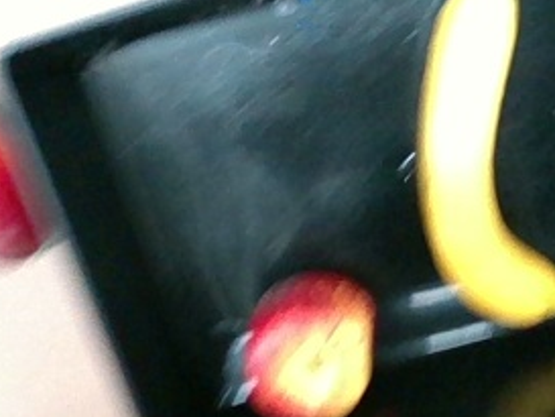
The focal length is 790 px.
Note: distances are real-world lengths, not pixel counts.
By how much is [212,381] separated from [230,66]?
18.7 cm

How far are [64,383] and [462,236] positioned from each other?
25.2 cm

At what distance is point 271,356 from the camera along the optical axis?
39.7 cm

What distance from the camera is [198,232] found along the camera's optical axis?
0.444 m

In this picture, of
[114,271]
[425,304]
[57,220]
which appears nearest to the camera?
[57,220]

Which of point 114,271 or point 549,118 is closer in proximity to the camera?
point 114,271

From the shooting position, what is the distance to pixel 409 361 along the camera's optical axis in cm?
45.5

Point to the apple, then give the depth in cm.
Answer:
(312, 348), 39.4 cm

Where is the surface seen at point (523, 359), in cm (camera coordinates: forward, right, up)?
(42.5, 13.3, -8.2)

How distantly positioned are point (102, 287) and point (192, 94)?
11.8 cm

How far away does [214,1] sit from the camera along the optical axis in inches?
14.21

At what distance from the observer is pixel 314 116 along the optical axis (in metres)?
0.422

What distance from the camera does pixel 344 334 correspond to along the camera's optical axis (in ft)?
1.295

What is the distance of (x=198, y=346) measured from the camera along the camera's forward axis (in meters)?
0.464

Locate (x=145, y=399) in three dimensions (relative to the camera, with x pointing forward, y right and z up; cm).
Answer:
(37.7, -6.4, -9.2)

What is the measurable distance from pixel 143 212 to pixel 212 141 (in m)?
0.057

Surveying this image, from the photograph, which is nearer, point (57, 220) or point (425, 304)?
point (57, 220)

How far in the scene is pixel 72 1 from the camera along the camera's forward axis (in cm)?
40.9
